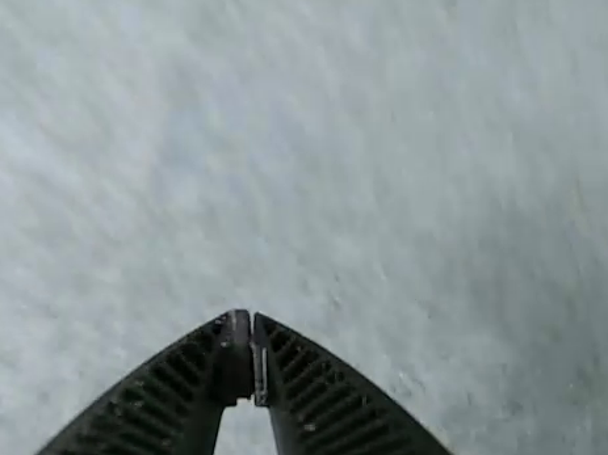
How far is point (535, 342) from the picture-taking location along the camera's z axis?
335mm

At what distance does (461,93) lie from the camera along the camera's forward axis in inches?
14.68

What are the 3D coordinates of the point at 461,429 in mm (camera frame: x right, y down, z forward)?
(83, 107, 321)

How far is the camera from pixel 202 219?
1.137ft

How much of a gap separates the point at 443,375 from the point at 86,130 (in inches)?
9.90

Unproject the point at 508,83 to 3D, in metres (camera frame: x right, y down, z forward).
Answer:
(0.126, -0.089, 0.376)

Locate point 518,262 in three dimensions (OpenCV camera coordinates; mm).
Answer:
(121, 20, 346)

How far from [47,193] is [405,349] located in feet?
0.742

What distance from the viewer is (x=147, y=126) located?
14.10 inches

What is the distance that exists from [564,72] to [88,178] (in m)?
0.298

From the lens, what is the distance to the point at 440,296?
33.9 centimetres

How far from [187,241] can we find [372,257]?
10.7 cm

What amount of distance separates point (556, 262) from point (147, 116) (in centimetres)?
25.4

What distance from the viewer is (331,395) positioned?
3.98 inches

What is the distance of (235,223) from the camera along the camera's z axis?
34.7 cm

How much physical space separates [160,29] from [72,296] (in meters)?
0.175

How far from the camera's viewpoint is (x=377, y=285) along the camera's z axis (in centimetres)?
33.9

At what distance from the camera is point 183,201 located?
349 millimetres
